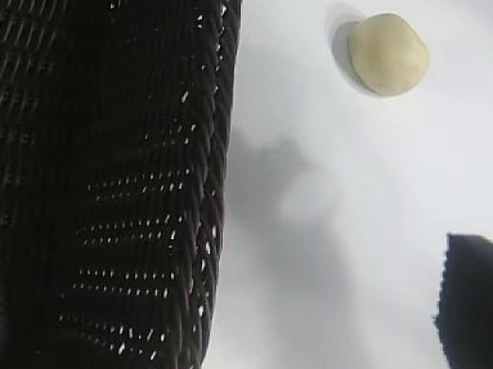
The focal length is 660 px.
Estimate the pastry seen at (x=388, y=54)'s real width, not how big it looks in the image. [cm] ~7.8 centimeters
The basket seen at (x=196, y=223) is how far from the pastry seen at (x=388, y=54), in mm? ~366 millimeters
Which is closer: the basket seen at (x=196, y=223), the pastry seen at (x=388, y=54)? The basket
